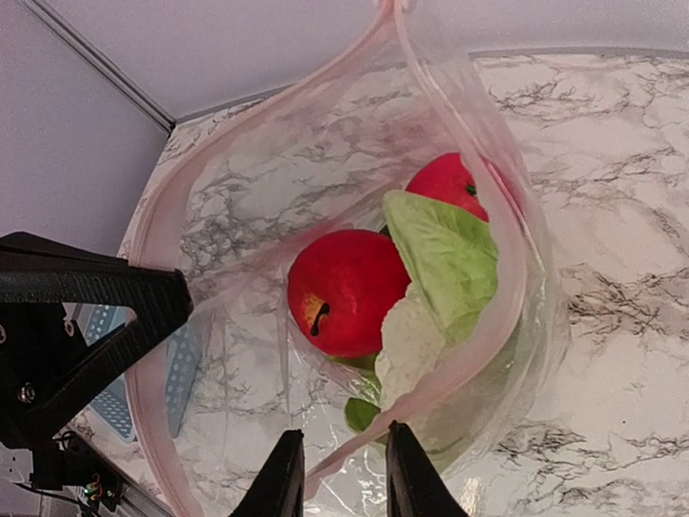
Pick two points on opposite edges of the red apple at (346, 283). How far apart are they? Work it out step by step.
Real size: about 7.4 cm
Edges: (318, 347), (370, 230)
Size in the image = sqrt((370 - 318)^2 + (347 - 230)^2) = 128 px
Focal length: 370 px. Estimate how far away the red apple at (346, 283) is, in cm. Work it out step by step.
Distance from the camera = focal length * real size / size in the image = 370 * 7.4 / 128 = 21.4 cm
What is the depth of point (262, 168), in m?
0.565
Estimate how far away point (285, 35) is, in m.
0.559
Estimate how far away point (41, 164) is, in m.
0.577
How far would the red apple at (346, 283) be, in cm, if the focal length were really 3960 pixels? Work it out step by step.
Distance from the camera = focal length * real size / size in the image = 3960 * 7.4 / 128 = 228.9 cm
